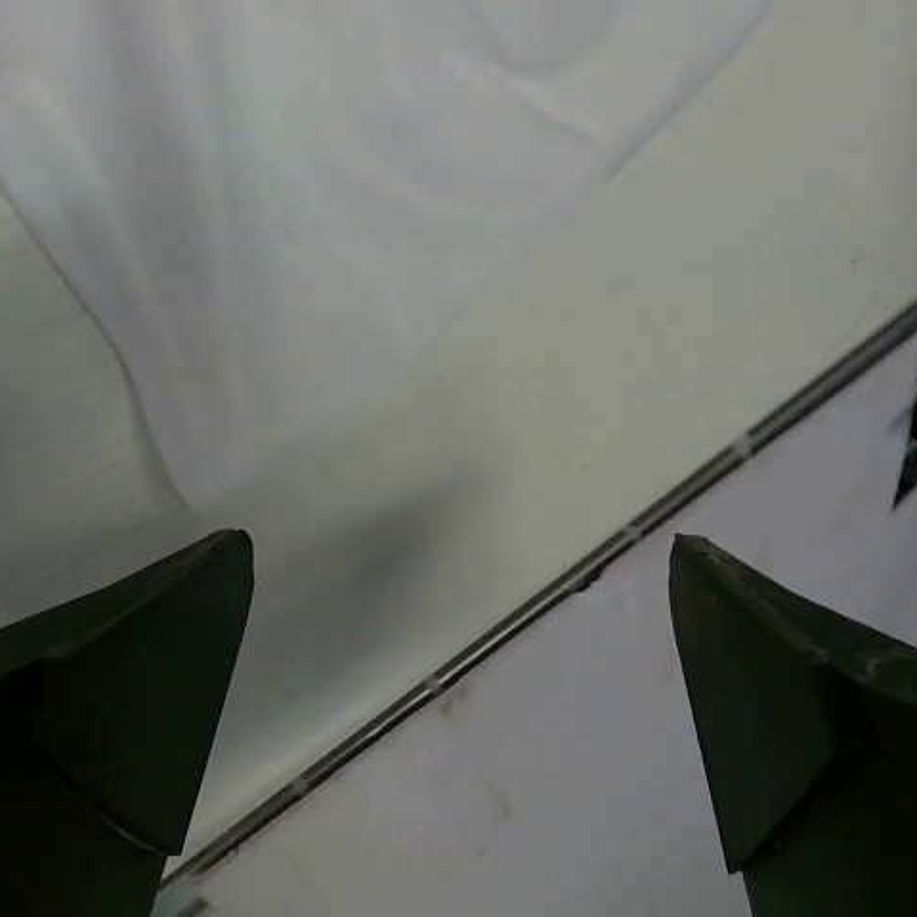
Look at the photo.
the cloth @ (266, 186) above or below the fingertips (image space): Above.
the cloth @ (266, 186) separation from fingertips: 90mm.
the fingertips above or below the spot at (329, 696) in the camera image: Above.
